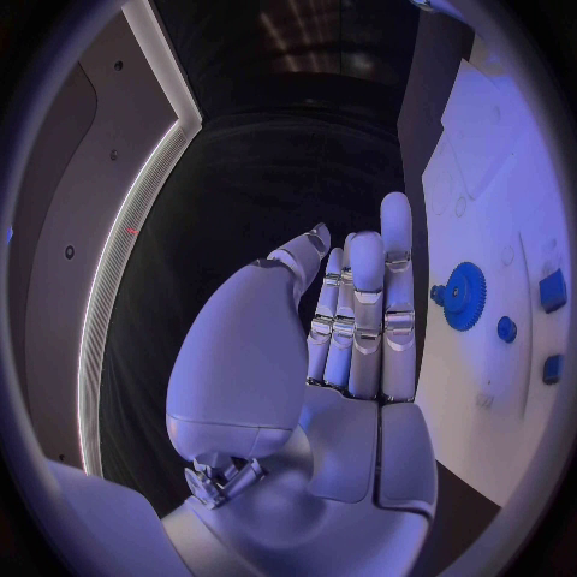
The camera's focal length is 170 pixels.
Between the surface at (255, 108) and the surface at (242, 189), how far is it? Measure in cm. 76.8 cm
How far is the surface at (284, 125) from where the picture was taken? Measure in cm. 88.7 cm
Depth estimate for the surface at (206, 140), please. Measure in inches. 41.2 in
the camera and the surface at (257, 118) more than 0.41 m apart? yes
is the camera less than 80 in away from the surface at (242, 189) yes
